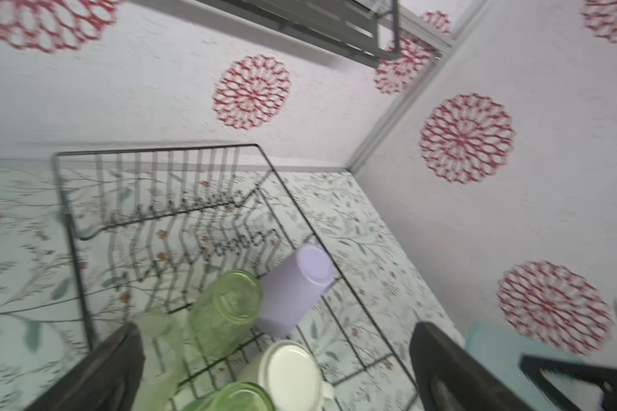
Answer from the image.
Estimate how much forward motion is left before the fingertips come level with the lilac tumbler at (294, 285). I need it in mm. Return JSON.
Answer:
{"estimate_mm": 207}
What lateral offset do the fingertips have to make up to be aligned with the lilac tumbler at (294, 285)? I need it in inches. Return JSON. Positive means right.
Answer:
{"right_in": 0.8}
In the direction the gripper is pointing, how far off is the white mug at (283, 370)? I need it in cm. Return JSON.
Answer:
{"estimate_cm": 13.6}
